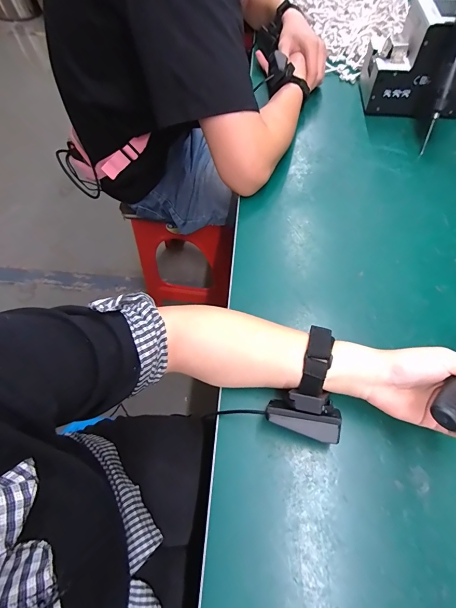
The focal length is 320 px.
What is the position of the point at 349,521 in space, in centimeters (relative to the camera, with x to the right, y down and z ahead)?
(11.4, 20.3, 29.5)

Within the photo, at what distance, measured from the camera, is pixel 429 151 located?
1.778 feet

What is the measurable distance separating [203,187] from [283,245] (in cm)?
32.6

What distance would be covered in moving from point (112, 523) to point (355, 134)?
27.72 inches

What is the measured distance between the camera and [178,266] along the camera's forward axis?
4.551 ft

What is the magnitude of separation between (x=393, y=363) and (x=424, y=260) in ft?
0.741

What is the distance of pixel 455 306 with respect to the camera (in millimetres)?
395

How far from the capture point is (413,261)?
0.431 meters

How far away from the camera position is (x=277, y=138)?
48.2 centimetres

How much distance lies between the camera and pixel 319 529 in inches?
11.62

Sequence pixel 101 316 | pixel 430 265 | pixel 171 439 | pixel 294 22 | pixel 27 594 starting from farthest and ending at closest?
1. pixel 294 22
2. pixel 171 439
3. pixel 430 265
4. pixel 101 316
5. pixel 27 594

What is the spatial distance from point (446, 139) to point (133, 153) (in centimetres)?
61.7

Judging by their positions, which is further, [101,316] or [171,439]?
[171,439]

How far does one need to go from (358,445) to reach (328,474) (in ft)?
0.140

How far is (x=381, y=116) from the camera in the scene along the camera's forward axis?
60.5 cm

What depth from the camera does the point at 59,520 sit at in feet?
1.196

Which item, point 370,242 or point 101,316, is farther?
point 370,242

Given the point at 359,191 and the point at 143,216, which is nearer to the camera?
the point at 359,191

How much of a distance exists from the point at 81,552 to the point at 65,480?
19.7 centimetres

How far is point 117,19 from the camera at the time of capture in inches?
18.11

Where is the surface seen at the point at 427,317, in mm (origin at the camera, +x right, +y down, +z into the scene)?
(251, 17, 388)

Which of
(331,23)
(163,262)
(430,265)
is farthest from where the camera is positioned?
(163,262)

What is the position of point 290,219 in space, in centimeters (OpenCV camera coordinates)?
(9.6, -12.9, 48.3)
